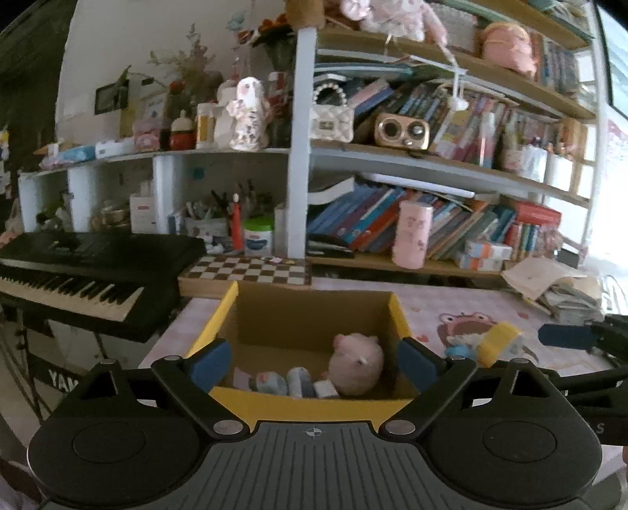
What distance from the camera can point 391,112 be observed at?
654 mm

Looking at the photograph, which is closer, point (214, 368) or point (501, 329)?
point (214, 368)

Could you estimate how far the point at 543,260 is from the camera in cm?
68.7

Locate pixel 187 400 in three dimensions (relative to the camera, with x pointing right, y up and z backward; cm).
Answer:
(-3.4, -3.5, -6.8)

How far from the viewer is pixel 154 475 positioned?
0.040 meters

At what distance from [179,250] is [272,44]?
24.69 inches

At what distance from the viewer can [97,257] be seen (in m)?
0.634

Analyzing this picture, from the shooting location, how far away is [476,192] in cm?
83.4

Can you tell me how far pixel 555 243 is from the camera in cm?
71.4

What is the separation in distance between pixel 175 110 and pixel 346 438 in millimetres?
950

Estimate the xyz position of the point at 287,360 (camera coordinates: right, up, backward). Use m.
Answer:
(-0.044, -0.139, -0.437)

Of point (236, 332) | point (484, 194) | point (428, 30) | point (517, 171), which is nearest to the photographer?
point (236, 332)

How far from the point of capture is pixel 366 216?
2.497 feet

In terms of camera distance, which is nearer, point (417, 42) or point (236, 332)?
point (236, 332)

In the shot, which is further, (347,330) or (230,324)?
(347,330)

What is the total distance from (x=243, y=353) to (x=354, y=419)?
0.845 ft

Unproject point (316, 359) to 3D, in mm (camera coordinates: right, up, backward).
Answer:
(1, -138, -443)

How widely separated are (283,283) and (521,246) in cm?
73.9

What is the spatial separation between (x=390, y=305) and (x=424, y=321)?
8.05 inches

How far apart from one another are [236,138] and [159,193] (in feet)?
1.084

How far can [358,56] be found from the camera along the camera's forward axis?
616 mm

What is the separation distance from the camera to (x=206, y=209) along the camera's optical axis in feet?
2.794

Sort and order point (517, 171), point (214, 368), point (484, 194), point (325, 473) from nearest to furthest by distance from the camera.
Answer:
point (325, 473) < point (214, 368) < point (517, 171) < point (484, 194)
